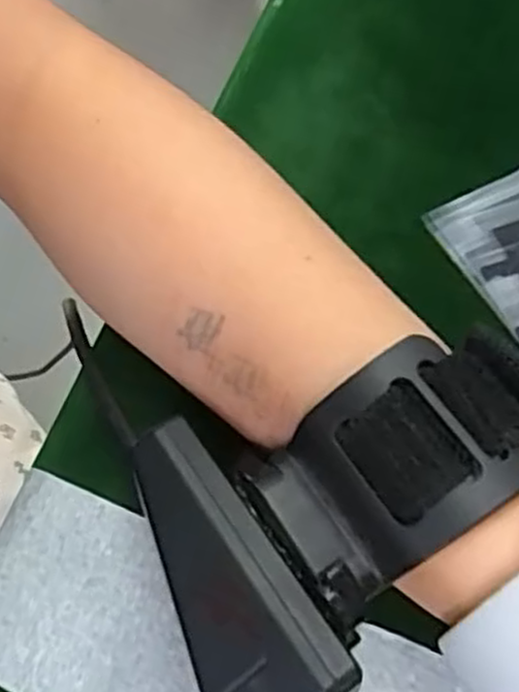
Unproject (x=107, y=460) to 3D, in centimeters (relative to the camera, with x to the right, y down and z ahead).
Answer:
(-4.4, 3.2, 21.4)

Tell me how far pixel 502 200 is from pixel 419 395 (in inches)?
4.94

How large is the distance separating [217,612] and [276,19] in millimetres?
226

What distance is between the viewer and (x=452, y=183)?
0.264 metres

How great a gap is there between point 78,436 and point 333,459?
0.283 feet

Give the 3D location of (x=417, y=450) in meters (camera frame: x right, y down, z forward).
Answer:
(0.030, 0.020, 0.158)

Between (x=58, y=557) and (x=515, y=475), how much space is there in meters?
0.121

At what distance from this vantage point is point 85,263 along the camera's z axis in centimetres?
21.3

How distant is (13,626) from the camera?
0.203 m

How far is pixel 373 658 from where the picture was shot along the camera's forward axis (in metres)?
0.206

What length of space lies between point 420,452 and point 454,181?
0.136m

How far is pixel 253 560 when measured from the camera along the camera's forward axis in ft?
0.566

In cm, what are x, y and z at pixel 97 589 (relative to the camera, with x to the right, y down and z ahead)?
(-4.4, 6.4, 20.7)

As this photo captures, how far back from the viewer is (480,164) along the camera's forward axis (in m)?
0.268

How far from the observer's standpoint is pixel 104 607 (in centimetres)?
20.6

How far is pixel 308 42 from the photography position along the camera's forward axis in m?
0.286

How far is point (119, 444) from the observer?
21.2cm

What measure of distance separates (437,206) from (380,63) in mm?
67
